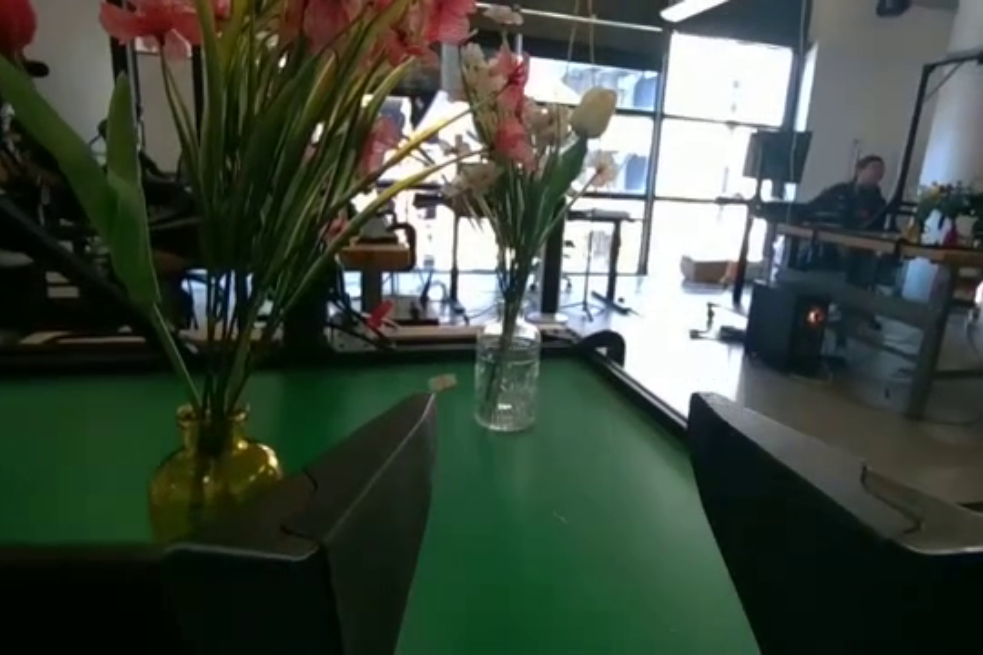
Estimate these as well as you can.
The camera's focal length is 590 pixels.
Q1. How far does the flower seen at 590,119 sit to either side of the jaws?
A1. right 4.7 cm

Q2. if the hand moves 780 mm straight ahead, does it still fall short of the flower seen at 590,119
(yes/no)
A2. no

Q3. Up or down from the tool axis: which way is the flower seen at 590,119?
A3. up

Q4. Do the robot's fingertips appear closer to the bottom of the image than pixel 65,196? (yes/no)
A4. yes

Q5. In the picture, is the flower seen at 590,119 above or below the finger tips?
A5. above

